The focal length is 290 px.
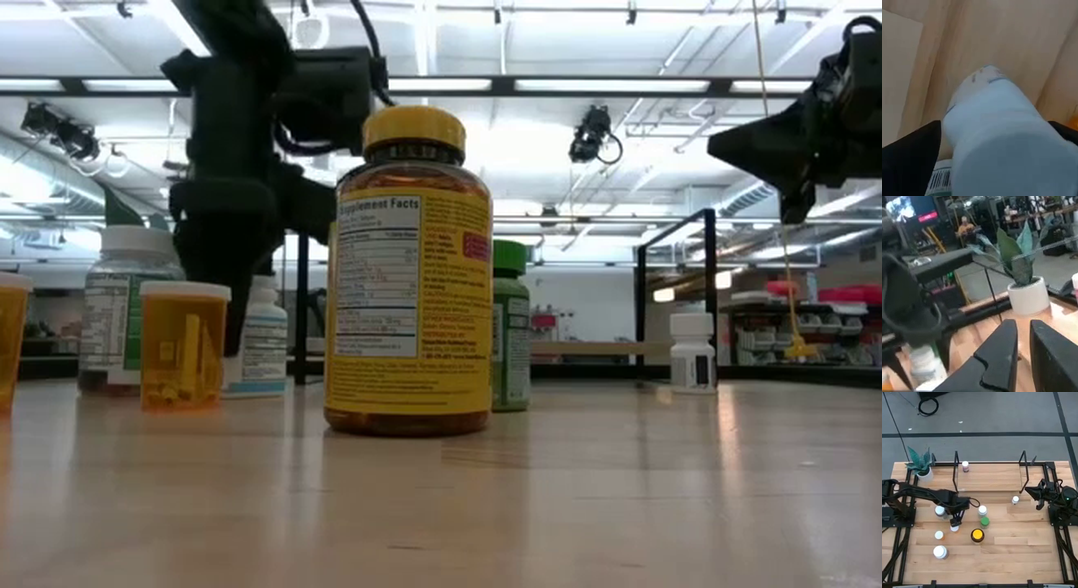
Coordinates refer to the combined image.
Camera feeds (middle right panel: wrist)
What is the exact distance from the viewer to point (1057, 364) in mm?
74

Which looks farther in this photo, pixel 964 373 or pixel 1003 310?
pixel 1003 310

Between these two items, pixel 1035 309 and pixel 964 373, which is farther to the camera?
pixel 1035 309

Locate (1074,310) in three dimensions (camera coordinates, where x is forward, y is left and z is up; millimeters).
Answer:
(643, -219, -38)

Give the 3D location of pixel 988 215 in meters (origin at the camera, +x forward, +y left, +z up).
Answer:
(4.872, -0.159, 1.358)

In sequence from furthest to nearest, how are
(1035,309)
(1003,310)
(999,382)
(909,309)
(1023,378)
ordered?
1. (1003,310)
2. (1035,309)
3. (1023,378)
4. (909,309)
5. (999,382)

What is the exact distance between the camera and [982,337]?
67.2 centimetres

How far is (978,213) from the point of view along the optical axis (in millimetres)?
4830

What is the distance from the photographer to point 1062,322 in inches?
20.01

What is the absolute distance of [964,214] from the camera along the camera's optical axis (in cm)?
477.0

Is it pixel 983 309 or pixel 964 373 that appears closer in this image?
pixel 964 373

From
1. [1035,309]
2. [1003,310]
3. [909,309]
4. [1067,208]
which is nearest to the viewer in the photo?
[909,309]

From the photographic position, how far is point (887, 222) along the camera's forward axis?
435mm

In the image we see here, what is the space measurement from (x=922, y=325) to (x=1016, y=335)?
32.9cm

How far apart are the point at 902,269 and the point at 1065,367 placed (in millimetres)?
337

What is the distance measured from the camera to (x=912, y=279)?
1.270 ft

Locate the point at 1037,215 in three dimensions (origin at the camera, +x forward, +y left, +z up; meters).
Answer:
(4.532, -0.936, 1.278)

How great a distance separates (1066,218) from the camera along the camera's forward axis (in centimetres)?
427.9

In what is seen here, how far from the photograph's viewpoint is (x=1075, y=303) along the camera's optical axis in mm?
660

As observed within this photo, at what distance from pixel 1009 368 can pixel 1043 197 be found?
486.4 centimetres

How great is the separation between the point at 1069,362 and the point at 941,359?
46.3 centimetres

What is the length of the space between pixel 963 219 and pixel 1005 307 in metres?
4.200

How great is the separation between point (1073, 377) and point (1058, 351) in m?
0.013
